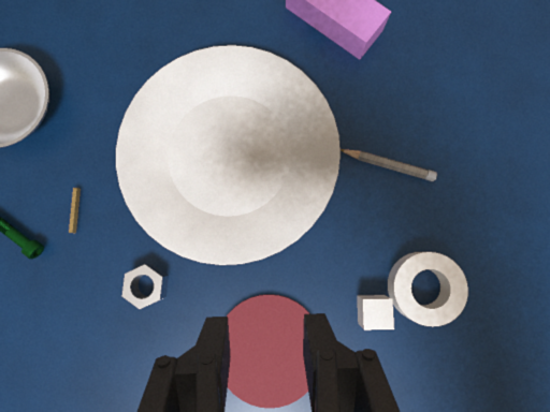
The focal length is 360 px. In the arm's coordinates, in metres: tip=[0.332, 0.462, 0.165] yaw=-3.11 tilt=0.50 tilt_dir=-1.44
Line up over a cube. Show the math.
Cube: pixel (375, 312)
Spot straight below the gripper: (275, 292)
Gap right in the image ≈ 0.081 m
Gap up in the image ≈ -0.015 m
Image right, in the arm's axes = (cos(yaw), sin(yaw)) = (cos(-3.11), sin(-3.11)) = (-1.000, -0.032)
Image up, in the arm's axes = (-sin(yaw), cos(yaw)) = (0.032, -1.000)
Move = gap right · image right + gap up · image up = 0.081 · (-1.000, -0.032) + (-0.015) · (0.032, -1.000) = (-0.081, 0.012) m
Target = tip + move = (0.332, 0.462) + (-0.081, 0.012) = (0.251, 0.474) m
Distance to move = √((-0.081)² + 0.012²) = 0.082 m
Lined up already (within 0.02 m)? 0.082 ≥ 0.02, so no
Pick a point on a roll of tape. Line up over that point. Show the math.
Roll of tape: pixel (446, 297)
Spot straight below the gripper: (275, 292)
Gap right in the image ≈ 0.141 m
Gap up in the image ≈ -0.005 m
Image right, in the arm's axes = (cos(yaw), sin(yaw)) = (cos(-3.11), sin(-3.11)) = (-1.000, -0.032)
Image up, in the arm's axes = (-sin(yaw), cos(yaw)) = (0.032, -1.000)
Move = gap right · image right + gap up · image up = 0.141 · (-1.000, -0.032) + (-0.005) · (0.032, -1.000) = (-0.141, 0.000) m
Target = tip + move = (0.332, 0.462) + (-0.141, 0.000) = (0.191, 0.462) m
Distance to move = √((-0.141)² + 0.000²) = 0.141 m
Lined up already (within 0.02 m)? 0.141 ≥ 0.02, so no
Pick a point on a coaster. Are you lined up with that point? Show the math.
Coaster: pixel (266, 351)
Spot straight below the gripper: (275, 292)
Gap right in the image ≈ -0.009 m
Gap up in the image ≈ -0.048 m
Image right, in the arm's axes = (cos(yaw), sin(yaw)) = (cos(-3.11), sin(-3.11)) = (-1.000, -0.032)
Image up, in the arm's axes = (-sin(yaw), cos(yaw)) = (0.032, -1.000)
Move = gap right · image right + gap up · image up = -0.009 · (-1.000, -0.032) + (-0.048) · (0.032, -1.000) = (0.007, 0.048) m
Target = tip + move = (0.332, 0.462) + (0.007, 0.048) = (0.339, 0.510) m
Distance to move = √(0.007² + 0.048²) = 0.049 m
Lined up (within 0.02 m)? 0.049 ≥ 0.02, so no
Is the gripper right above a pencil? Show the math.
Pencil: pixel (392, 164)
Spot straight below the gripper: (275, 292)
Gap right in the image ≈ 0.107 m
Gap up in the image ≈ 0.110 m
Image right, in the arm's axes = (cos(yaw), sin(yaw)) = (cos(-3.11), sin(-3.11)) = (-1.000, -0.032)
Image up, in the arm's axes = (-sin(yaw), cos(yaw)) = (0.032, -1.000)
Move = gap right · image right + gap up · image up = 0.107 · (-1.000, -0.032) + 0.110 · (0.032, -1.000) = (-0.103, -0.113) m
Target = tip + move = (0.332, 0.462) + (-0.103, -0.113) = (0.229, 0.349) m
Distance to move = √((-0.103)² + (-0.113)²) = 0.153 m
Lined up (within 0.02 m)? 0.153 ≥ 0.02, so no
